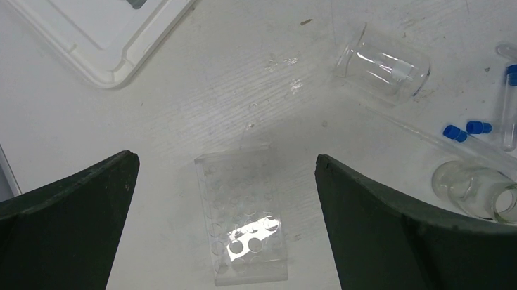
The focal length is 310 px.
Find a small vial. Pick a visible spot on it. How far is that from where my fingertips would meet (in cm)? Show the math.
Where the fingertips would meet: at (224, 159), depth ~ 14.9 cm
Small vial: at (515, 70), depth ~ 28.8 cm
Ahead = object depth - fingertip depth = 28.8 - 14.9 = 13.9 cm
Right of the fingertips ~ 27.4 cm
Down from the fingertips ~ -6.9 cm
Straight-line distance = sqrt(ahead**2 + right**2 + down**2) = sqrt(13.9**2 + 27.4**2 + (-6.9)**2) = 31.5 cm
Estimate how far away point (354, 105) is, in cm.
31.8
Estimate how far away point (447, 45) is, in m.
0.304
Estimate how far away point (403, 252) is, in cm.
7.1
